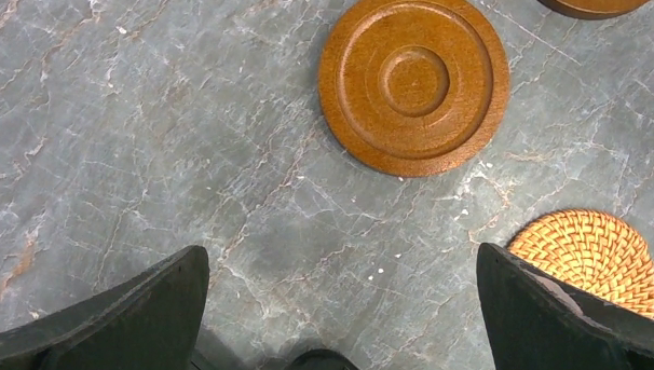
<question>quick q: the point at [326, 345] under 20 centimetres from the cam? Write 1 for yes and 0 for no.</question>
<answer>0</answer>
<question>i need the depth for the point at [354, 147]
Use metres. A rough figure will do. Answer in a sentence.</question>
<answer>The camera is separated from the point at [354, 147] by 0.26 metres.</answer>
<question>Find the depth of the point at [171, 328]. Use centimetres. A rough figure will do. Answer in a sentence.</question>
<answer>In this image, the depth of the point at [171, 328] is roughly 12 centimetres.</answer>
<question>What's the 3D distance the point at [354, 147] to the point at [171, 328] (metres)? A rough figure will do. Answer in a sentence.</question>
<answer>The point at [354, 147] and the point at [171, 328] are 0.17 metres apart.</answer>
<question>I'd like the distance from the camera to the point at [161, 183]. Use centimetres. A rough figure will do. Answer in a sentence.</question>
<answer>The point at [161, 183] sits 28 centimetres from the camera.</answer>
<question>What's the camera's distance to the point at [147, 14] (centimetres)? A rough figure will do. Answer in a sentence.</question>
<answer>Relative to the camera, the point at [147, 14] sits at a depth of 28 centimetres.</answer>
